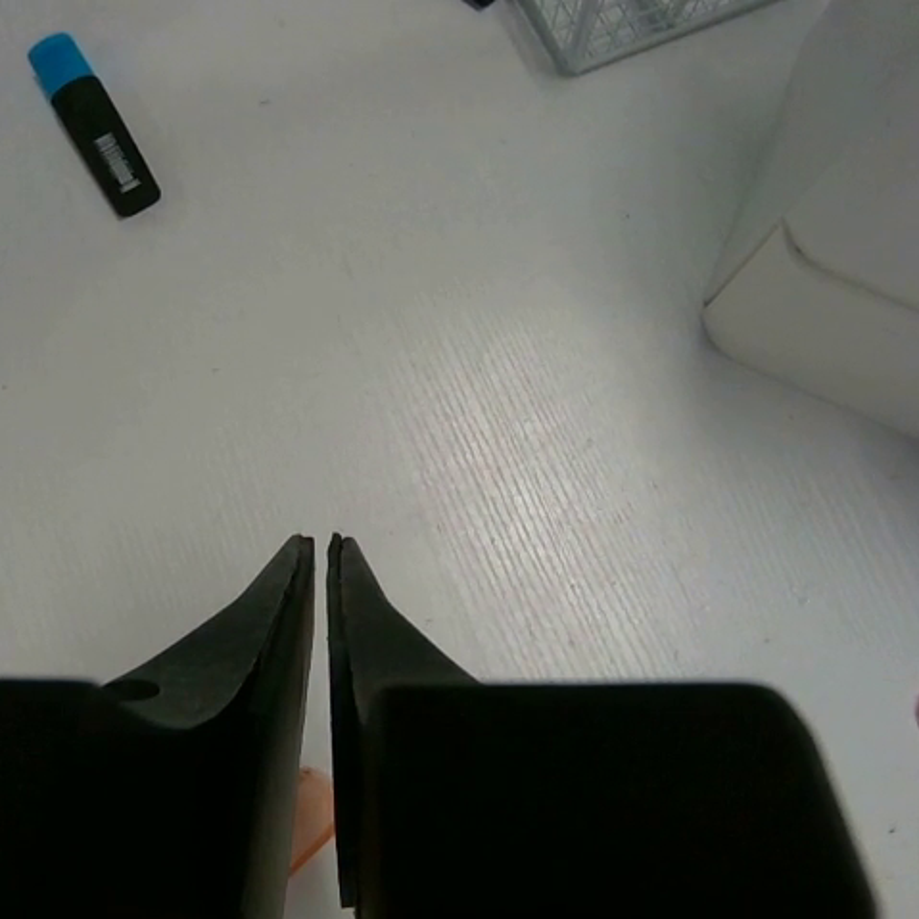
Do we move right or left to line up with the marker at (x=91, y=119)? My answer: left.
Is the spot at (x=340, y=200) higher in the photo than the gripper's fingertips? Yes.
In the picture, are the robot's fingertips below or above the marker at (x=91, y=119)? The robot's fingertips appear below the marker at (x=91, y=119) in the picture.
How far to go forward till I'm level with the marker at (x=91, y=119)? Still 28.6 cm.
